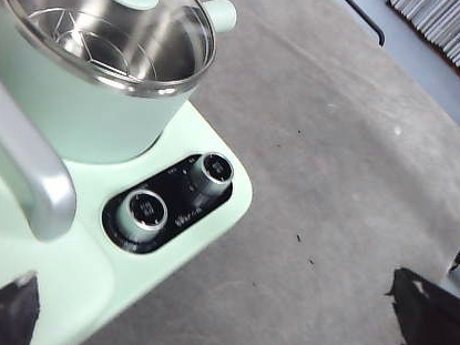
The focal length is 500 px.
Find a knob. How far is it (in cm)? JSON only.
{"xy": [143, 214], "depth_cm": 35.0}
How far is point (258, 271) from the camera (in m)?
0.475
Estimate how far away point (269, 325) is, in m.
0.446
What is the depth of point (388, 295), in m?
0.544
